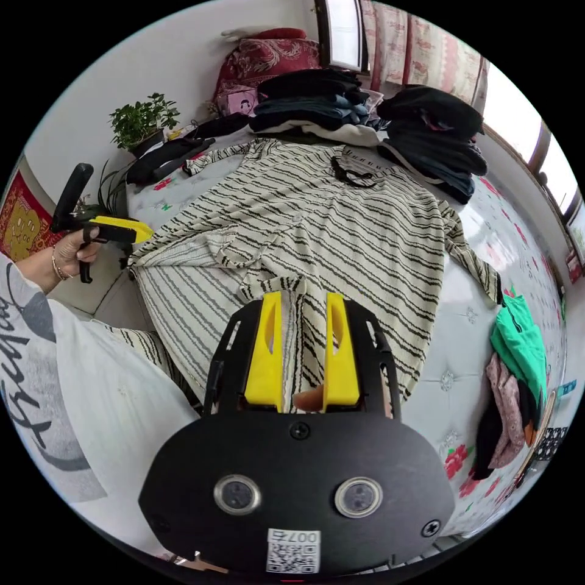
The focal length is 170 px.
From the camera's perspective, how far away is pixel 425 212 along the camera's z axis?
0.825ft

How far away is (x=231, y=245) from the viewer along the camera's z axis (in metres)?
0.253

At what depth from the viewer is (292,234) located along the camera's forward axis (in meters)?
0.254

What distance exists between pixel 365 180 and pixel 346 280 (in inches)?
11.09

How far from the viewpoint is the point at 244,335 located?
0.279ft

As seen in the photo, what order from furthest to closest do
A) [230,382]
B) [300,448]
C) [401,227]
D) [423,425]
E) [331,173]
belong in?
[331,173] → [401,227] → [423,425] → [230,382] → [300,448]

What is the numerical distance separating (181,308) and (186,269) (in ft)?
0.219

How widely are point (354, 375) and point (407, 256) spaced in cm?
25.4

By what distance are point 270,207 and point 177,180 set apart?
16.12 inches

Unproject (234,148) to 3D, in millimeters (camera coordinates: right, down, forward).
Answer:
(-191, -481, 405)

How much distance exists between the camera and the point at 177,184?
37.4cm

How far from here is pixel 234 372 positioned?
0.068 metres

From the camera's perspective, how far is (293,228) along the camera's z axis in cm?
25.9

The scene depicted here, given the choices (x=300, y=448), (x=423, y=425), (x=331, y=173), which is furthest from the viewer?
(x=331, y=173)

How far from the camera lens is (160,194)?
0.362 m

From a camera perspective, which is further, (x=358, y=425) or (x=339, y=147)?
(x=339, y=147)

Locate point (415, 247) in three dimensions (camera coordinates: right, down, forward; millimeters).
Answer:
(202, -86, 236)

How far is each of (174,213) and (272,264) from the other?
0.300 meters

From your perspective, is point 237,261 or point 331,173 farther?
point 331,173

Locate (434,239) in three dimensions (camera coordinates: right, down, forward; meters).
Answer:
(0.237, -0.099, 0.220)

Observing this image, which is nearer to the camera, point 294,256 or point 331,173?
point 294,256

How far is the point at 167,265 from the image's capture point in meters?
0.244

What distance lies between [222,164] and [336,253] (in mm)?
466
